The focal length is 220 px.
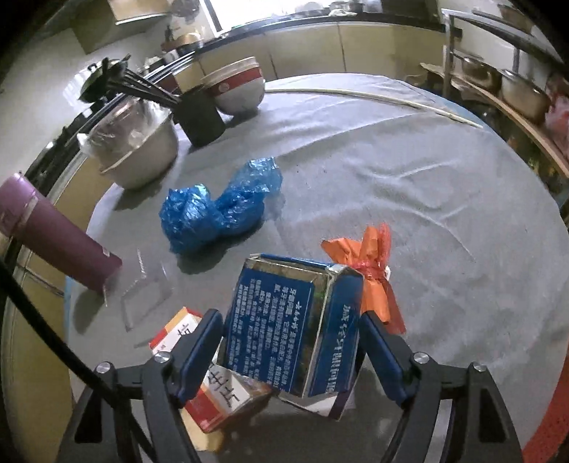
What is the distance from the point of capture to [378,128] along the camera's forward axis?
0.928 ft

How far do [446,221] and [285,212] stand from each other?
0.551ft

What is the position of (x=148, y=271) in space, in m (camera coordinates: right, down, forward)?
(-0.166, 0.045, 0.234)

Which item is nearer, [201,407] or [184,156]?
[201,407]

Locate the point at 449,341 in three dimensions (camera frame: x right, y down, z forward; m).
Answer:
(0.128, 0.081, 0.122)

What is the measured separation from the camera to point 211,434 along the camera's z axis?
108mm

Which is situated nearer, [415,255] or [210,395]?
[210,395]

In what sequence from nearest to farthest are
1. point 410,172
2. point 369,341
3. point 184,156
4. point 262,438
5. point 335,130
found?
point 369,341, point 262,438, point 410,172, point 335,130, point 184,156

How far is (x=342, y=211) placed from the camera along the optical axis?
0.214 meters

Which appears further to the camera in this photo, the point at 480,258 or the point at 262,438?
the point at 480,258

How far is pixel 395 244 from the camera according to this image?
181 mm

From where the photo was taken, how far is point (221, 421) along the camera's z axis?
94 mm

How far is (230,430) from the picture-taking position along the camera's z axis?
0.396ft

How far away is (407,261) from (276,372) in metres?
0.142

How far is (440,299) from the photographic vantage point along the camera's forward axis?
0.143m

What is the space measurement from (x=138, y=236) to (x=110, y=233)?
10.3cm

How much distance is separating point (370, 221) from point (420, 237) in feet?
0.167

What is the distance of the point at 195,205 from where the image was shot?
18.8 cm

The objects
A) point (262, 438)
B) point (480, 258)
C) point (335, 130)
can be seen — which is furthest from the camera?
point (335, 130)

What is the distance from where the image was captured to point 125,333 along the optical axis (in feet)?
0.630

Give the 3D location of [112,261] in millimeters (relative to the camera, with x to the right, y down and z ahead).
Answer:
(-238, 35, 240)

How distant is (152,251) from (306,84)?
47.3 centimetres

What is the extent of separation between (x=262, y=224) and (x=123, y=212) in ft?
0.959
